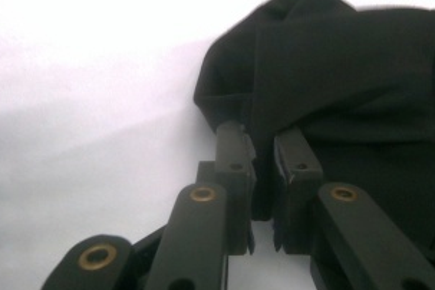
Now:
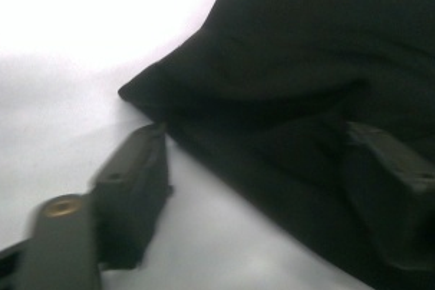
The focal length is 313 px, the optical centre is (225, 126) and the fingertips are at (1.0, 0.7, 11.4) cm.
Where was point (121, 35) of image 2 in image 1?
[118, 82]
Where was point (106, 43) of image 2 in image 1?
[106, 92]
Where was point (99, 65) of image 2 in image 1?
[101, 114]
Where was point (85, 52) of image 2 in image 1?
[87, 101]
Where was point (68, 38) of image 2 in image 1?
[69, 88]
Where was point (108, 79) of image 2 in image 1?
[111, 127]
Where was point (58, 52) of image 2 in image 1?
[61, 103]
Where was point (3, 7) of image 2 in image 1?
[4, 60]
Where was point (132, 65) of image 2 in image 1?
[132, 112]
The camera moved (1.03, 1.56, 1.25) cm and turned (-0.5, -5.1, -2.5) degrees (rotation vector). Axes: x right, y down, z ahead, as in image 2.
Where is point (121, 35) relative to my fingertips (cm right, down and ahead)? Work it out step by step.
Same point in image 1: (118, 82)
Lens distortion: small
Corrected for the turn = (118, 82) rotated by (0.5, 5.1, 2.5) degrees = (150, 76)
Shift in y = 76 - 35 = 41 px
Pixels from centre = 76 - 126 = -50 px
Depth = (focal length * move down - pixels from centre * move ahead) / shift = (313 * 1.56 - (-50) * 1.25) / 41 = (488.28 - (-62.5)) / 41 = 550.78 / 41 = 13.4 cm
Right of the camera = (x - centre x) * depth / focal length = (121 - 225) * 13.4 / 313 = -4.5 cm
Down from the camera = (y - centre y) * depth / focal length = (35 - 126) * 13.4 / 313 = -3.9 cm
From the fingertips = (right, down, depth) - fingertips = (-4.5, -3.9, 13.4) - (1.0, 0.7, 11.4) = (-5.5, -4.6, 2.0) cm
If I closed now, would that point be between the fingertips? no
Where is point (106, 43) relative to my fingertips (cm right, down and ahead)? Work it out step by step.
Same point in image 1: (106, 92)
Lens distortion: small
Corrected for the turn = (106, 92) rotated by (0.5, 5.1, 2.5) degrees = (138, 86)
Shift in y = 86 - 43 = 43 px
Pixels from centre = 86 - 126 = -40 px
Depth = (focal length * move down - pixels from centre * move ahead) / shift = (313 * 1.56 - (-40) * 1.25) / 43 = (488.28 - (-50)) / 43 = 538.28 / 43 = 12.5 cm
Right of the camera = (x - centre x) * depth / focal length = (106 - 225) * 12.5 / 313 = -4.8 cm
Down from the camera = (y - centre y) * depth / focal length = (43 - 126) * 12.5 / 313 = -3.3 cm
From the fingertips = (right, down, depth) - fingertips = (-4.8, -3.3, 12.5) - (1.0, 0.7, 11.4) = (-5.8, -4.0, 1.1) cm
If I closed now, would that point be between the fingertips? no
